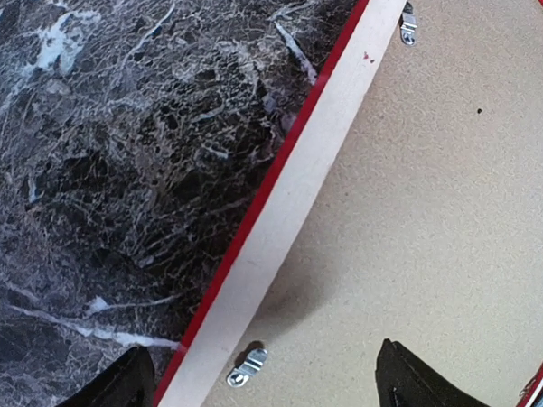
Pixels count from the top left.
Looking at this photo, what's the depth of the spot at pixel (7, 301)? 10.1 centimeters.
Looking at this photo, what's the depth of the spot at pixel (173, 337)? 12.1 centimeters.
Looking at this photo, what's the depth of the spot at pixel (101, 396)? 5.9 centimeters.
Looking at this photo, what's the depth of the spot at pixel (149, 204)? 11.3 centimeters.
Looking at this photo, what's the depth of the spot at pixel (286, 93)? 12.1 centimeters.
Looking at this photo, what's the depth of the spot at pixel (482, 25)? 13.7 centimeters.
